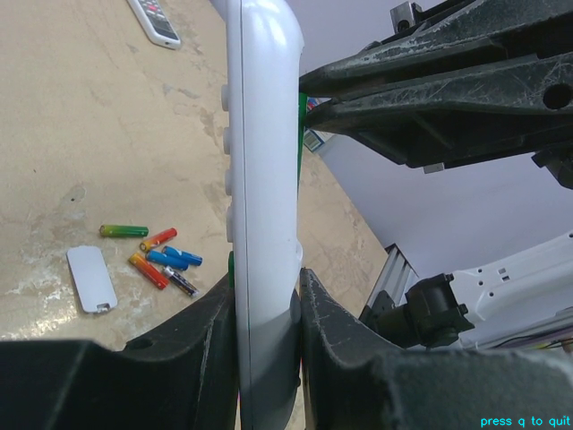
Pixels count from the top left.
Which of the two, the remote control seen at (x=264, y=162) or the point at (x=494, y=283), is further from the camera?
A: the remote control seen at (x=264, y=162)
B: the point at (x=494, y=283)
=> B
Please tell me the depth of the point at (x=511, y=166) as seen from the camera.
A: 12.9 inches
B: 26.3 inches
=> B
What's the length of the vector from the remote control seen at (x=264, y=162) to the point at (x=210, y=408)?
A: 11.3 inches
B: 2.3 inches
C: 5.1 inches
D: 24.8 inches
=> B
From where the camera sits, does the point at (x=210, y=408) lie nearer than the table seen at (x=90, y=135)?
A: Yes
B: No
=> A
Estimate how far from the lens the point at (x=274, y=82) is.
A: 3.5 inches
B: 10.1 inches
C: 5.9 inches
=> A
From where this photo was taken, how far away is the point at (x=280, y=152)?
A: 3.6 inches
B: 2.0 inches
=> A
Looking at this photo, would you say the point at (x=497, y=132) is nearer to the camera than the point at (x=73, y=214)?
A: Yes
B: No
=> A
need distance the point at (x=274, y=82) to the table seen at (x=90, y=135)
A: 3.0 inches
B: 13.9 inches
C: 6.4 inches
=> B
